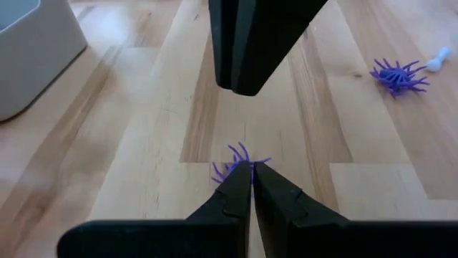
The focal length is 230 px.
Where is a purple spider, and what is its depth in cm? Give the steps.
Position in the image: (395, 77)
Edges: (398, 96), (400, 65)
Apparent span = √((400 − 398)² + (96 − 65)²) = 31 px
Physical span ≈ 2.2 cm
Depth = focal length × physical span / apparent span = 230 × 2.2 / 31 = 16.3 cm
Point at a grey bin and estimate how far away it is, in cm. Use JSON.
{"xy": [41, 36], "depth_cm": 18.6}
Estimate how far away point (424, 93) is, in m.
0.153
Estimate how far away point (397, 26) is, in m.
0.203
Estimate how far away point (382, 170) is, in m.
0.123
